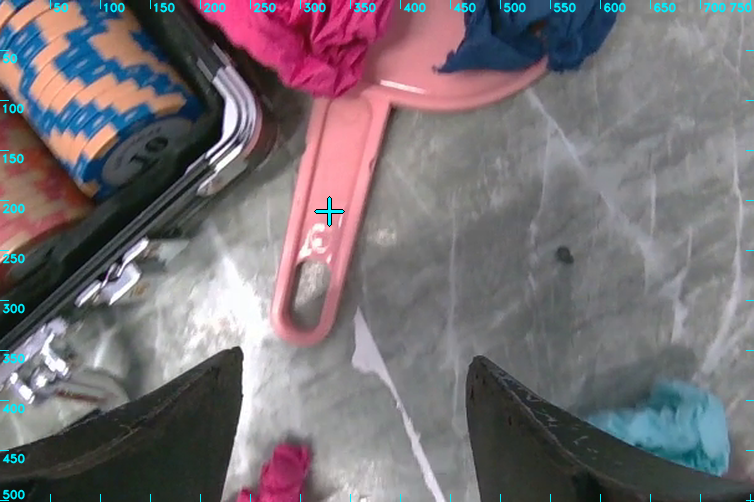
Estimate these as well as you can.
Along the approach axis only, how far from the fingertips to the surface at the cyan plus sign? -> About 5 cm along the axis.
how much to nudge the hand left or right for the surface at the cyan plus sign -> Just about 1 cm to the left.
